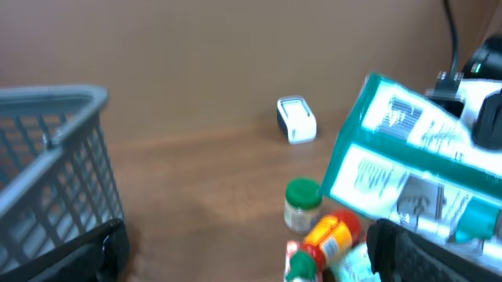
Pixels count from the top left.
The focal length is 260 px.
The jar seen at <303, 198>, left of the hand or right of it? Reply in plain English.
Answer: To reach the jar seen at <303, 198>, the hand has to go right.
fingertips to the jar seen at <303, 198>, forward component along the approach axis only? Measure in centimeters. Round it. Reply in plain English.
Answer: Depth-wise, along the approach, the jar seen at <303, 198> lies in front of the fingers by 28 cm.
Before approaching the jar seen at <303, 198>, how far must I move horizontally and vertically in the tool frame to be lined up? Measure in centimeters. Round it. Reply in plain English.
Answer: To line the gripper up with the jar seen at <303, 198> in its own frame, it should move 9 cm to the right and 21 cm down.
